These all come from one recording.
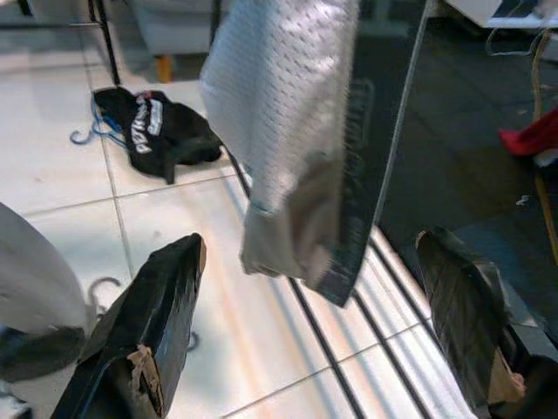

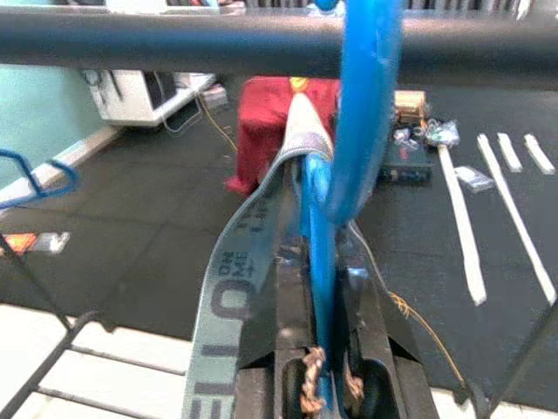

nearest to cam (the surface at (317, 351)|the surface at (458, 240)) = surface at (317, 351)
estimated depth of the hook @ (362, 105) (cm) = 6
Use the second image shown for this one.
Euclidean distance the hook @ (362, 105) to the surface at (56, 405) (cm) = 115
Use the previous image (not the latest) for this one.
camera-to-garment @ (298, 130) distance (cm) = 17
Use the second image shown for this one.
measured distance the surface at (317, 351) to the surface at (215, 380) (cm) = 6
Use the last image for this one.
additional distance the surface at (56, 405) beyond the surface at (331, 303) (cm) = 82
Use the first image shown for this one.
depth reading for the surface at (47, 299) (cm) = 33
